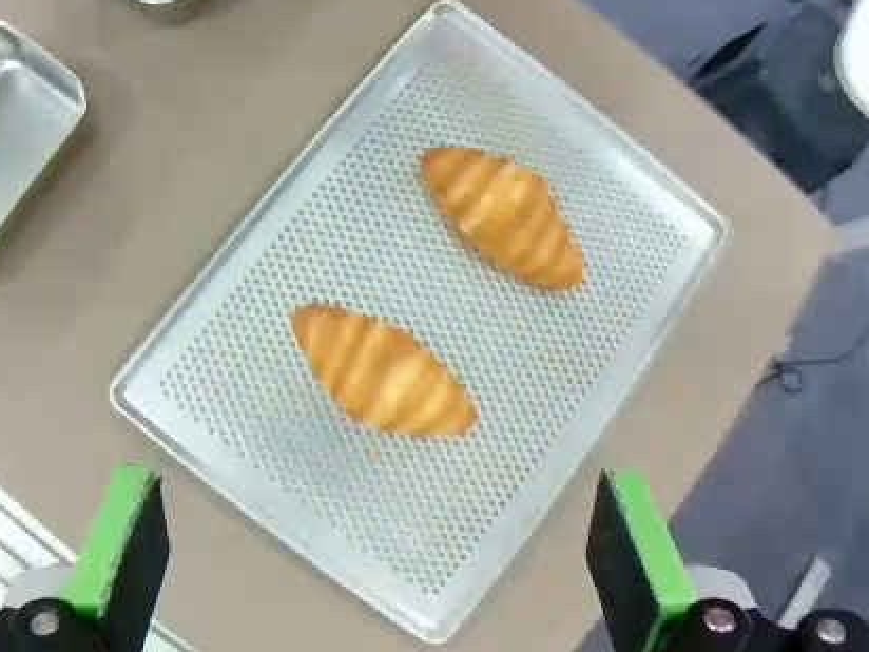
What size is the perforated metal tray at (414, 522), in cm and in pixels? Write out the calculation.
Physical size ≈ 41.0 cm
Opposite edges: (266, 527), (598, 112)
Size in pixels = √((598 − 266)² + (527 − 112)²) = 531 px
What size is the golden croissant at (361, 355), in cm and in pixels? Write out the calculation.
Physical size ≈ 12.4 cm
Opposite edges: (312, 306), (439, 433)
Size in pixels = √((439 − 312)² + (433 − 306)²) = 180 px
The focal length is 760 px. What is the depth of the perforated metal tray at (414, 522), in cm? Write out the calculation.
Depth = focal length × physical size / size in pixels = 760 × 41.0 / 531 = 58.7 cm
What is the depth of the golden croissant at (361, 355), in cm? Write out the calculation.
Depth = focal length × physical size / size in pixels = 760 × 12.4 / 180 = 52.4 cm
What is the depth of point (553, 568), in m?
0.544
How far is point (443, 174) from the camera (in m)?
0.547
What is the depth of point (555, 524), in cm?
54.8
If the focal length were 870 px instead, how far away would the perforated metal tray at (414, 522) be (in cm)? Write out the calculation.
Depth = focal length × physical size / size in pixels = 870 × 41.0 / 531 = 67.2 cm
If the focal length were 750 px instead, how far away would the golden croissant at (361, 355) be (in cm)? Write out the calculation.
Depth = focal length × physical size / size in pixels = 750 × 12.4 / 180 = 51.7 cm
